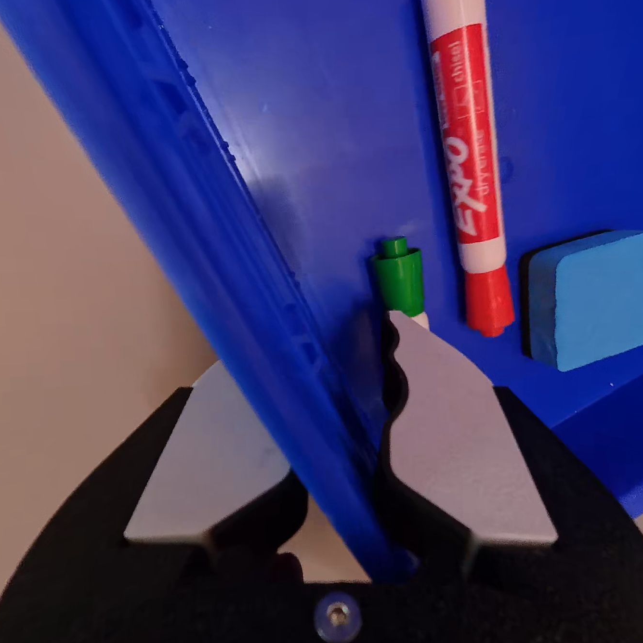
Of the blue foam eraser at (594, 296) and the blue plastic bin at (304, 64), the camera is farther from the blue foam eraser.
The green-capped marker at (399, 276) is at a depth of fourteen centimetres.
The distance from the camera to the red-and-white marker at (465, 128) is thirteen centimetres.
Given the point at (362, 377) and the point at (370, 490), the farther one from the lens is the point at (362, 377).
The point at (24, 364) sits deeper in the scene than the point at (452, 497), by eight centimetres.
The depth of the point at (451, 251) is sixteen centimetres.
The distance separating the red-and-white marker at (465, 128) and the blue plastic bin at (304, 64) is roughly six centimetres.
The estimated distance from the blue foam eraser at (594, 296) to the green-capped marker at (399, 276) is eight centimetres.
